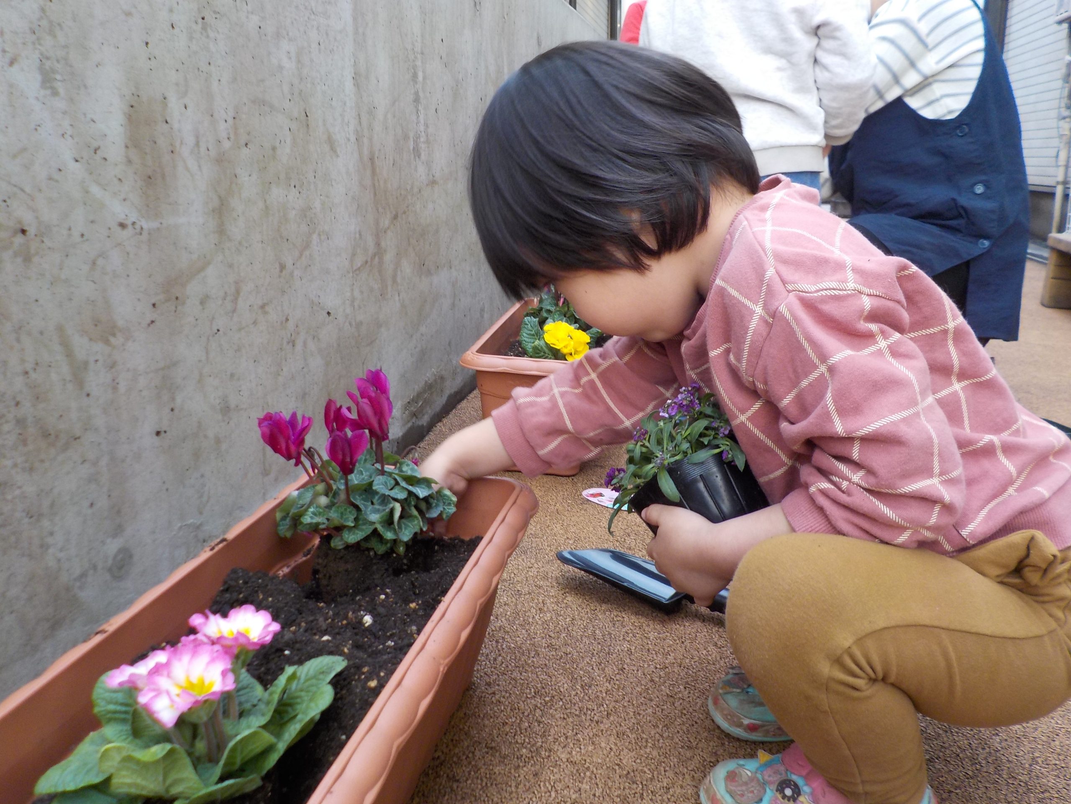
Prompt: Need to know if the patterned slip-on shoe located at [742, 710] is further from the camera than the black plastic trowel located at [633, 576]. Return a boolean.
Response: false

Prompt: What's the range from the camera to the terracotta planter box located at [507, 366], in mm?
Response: approximately 1204 millimetres

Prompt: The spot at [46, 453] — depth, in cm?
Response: approximately 64.6 centimetres

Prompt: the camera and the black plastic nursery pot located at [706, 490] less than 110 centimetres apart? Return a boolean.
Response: true

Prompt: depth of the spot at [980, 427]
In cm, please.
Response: approximately 64.6 centimetres

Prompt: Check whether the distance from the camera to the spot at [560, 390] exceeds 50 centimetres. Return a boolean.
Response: true

